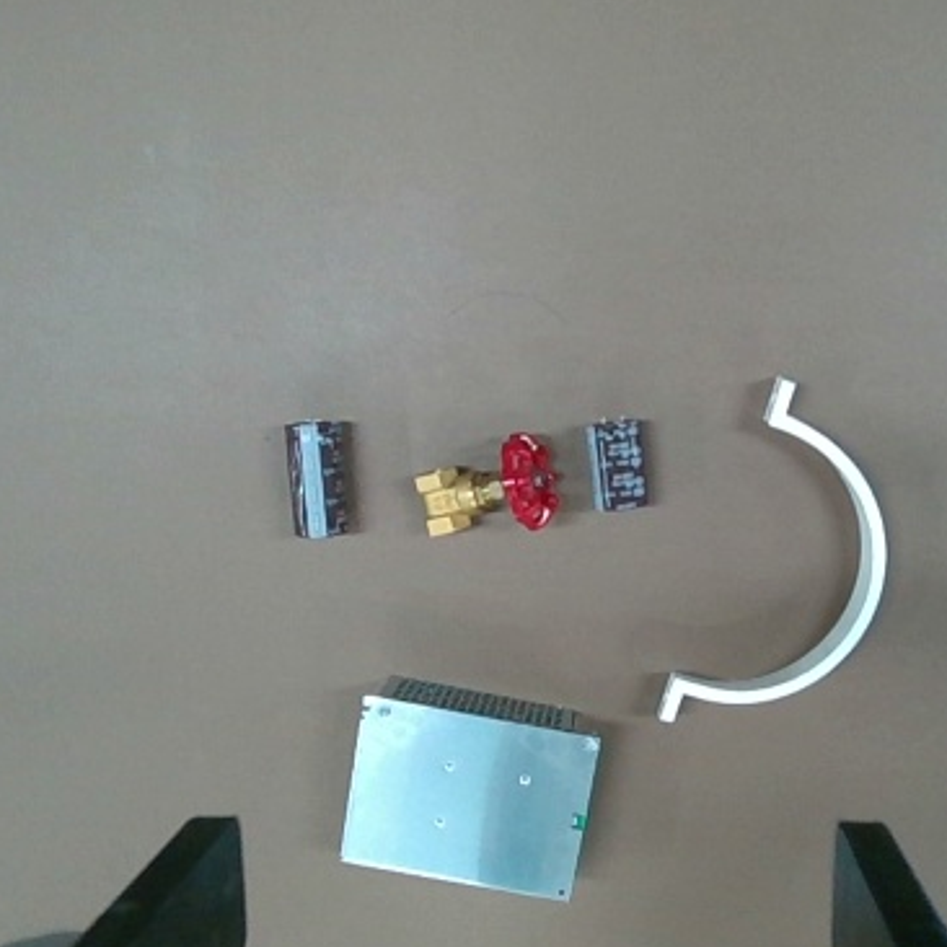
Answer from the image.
In the plane at right angles to the fingers, the tool must move to align with the red valve at (498, 487) by 4.5 centimetres left and 3.5 centimetres up.
The approach depth from the fingertips to the red valve at (498, 487) is about 37.6 centimetres.
The sideways correction needed to align the end effector with the white curved bracket at (852, 619) is 14.7 centimetres right.
The lateral move that lines the hand up with the metal box at (467, 790) is 6.3 centimetres left.
Projected onto the approach axis, the distance from the fingertips to the metal box at (467, 790) comes to 36.9 centimetres.
